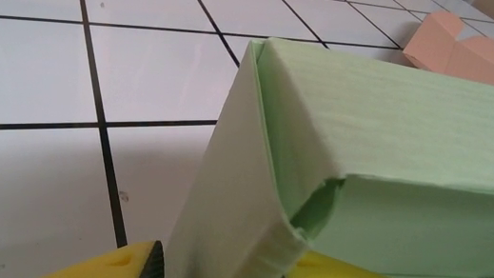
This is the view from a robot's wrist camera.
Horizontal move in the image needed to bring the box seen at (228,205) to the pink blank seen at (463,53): right.
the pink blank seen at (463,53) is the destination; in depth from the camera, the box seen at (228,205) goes farther
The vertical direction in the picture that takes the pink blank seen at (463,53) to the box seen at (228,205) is down.
